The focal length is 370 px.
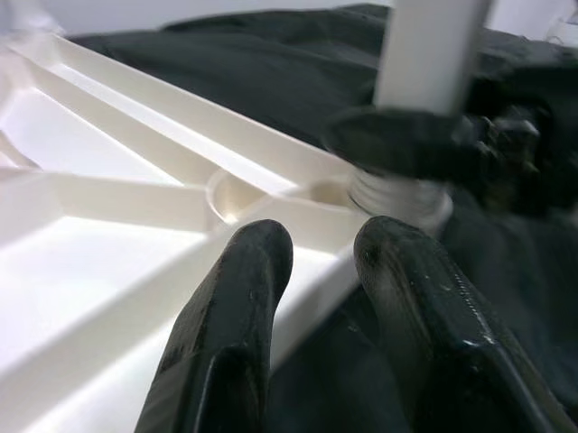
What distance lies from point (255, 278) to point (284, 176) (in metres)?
0.150

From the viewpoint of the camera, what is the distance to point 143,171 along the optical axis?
0.218m

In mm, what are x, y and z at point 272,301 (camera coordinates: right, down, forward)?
(-4, 17, 72)

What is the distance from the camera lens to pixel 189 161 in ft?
0.685

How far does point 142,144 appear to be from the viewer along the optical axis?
0.235m

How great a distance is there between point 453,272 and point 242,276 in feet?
0.129

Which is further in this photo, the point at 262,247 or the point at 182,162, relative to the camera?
the point at 182,162

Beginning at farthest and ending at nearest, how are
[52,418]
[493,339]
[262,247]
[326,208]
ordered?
[326,208] → [52,418] → [262,247] → [493,339]

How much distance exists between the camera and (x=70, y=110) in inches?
11.57

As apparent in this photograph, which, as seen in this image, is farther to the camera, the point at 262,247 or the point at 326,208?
the point at 326,208

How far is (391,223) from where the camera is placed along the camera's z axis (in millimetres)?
87

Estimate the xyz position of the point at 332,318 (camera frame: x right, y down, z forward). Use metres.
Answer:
(0.016, 0.043, 0.152)

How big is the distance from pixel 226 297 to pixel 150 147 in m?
0.194

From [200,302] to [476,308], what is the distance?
47 millimetres

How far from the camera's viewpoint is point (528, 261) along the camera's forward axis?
211 millimetres

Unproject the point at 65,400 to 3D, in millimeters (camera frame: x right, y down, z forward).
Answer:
(-76, 61, 121)

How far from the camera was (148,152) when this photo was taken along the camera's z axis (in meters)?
0.230

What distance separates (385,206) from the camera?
0.162 meters

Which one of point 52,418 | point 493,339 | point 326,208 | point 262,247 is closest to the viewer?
point 493,339

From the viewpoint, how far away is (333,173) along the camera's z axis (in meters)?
0.190

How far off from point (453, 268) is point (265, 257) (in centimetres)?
3.7

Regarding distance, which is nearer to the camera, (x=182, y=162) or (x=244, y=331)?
(x=244, y=331)

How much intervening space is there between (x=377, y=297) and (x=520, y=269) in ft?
0.546
